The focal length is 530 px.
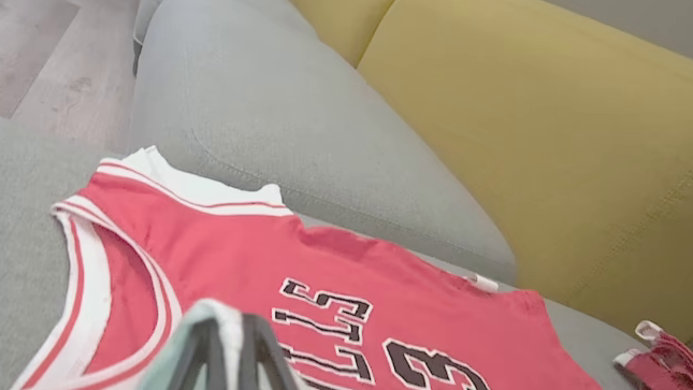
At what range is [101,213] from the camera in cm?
30.4

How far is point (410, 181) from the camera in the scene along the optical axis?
80.8 cm

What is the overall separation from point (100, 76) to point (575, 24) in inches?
48.94

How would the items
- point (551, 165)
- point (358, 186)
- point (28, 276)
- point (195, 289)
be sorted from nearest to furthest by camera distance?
point (28, 276), point (195, 289), point (358, 186), point (551, 165)

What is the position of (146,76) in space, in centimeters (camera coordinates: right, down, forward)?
(-38.9, -23.6, 102.3)

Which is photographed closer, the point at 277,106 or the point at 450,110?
the point at 277,106

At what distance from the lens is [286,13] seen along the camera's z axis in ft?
5.799

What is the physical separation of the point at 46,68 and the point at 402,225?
4.015 ft

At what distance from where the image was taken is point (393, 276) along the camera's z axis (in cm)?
43.9

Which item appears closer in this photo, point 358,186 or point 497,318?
point 497,318

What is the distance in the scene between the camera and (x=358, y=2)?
188.3 centimetres

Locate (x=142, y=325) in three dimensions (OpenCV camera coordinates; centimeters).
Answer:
(-10.1, 6.4, 24.4)

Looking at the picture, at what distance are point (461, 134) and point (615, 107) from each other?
32.6 cm

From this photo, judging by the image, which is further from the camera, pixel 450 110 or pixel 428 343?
pixel 450 110

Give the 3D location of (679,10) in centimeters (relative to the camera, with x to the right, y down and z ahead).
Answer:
(65.7, -36.2, 126.8)

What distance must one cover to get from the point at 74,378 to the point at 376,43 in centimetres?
159.6

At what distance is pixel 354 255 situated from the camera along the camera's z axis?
1.435ft

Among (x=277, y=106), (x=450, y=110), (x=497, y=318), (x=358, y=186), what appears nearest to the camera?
(x=497, y=318)

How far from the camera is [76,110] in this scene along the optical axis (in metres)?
1.290

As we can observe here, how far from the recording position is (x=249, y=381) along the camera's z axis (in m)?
0.080

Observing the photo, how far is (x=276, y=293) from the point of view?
0.329 m

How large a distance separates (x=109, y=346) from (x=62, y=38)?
5.856ft

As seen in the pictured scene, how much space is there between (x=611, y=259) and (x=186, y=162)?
2.009 ft
